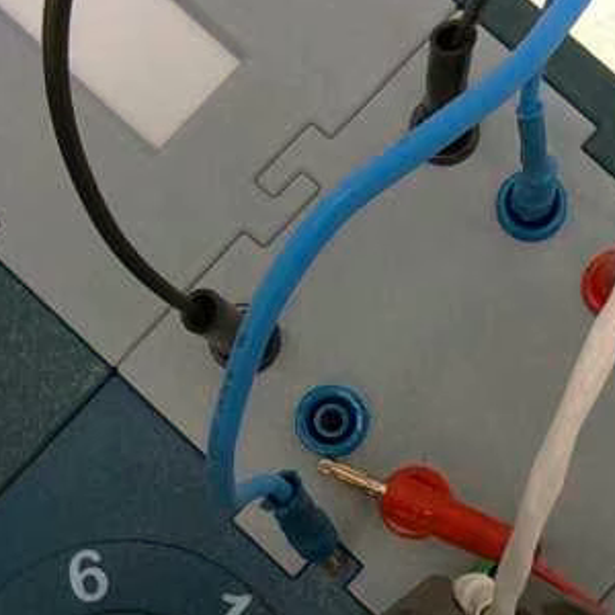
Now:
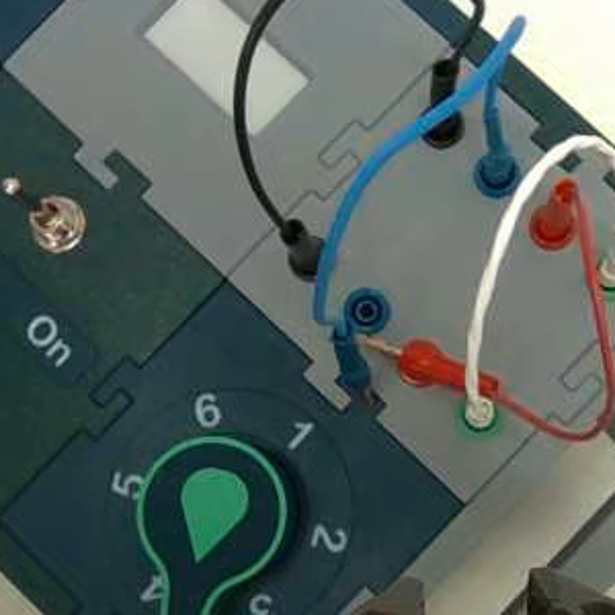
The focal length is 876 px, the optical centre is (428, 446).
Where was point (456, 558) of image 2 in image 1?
out of view
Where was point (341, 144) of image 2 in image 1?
[290, 159]
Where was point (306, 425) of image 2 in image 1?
[240, 598]
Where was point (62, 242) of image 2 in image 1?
out of view
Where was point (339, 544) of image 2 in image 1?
out of view
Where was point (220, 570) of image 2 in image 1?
out of view
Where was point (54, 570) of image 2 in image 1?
out of view
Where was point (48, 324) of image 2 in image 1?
out of view
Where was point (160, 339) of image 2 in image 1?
[15, 464]
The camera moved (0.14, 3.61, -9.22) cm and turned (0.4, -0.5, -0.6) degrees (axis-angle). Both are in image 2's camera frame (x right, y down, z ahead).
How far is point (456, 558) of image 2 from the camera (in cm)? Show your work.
Match in image 1: out of view, so can't triangulate
Depth by eye ≈ 25.5 cm
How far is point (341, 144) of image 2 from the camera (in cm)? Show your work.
Match in image 1: (290, 159)
Lens distortion: small
Corrected for the turn = (290, 159) rotated by (-0.4, 0.5, 0.6) degrees = (301, 165)
Disparity in x = 301 - 341 = -40 px
Pixels from centre = 301 - 428 = -127 px
Depth = (focal length × move right - pixels from centre × move ahead) / disparity = (876 × 0.14 - (-127) × (-9.22)) / (-40) = (122.64 - 1170.94) / (-40) = -1048.3 / (-40) = 26.2 cm
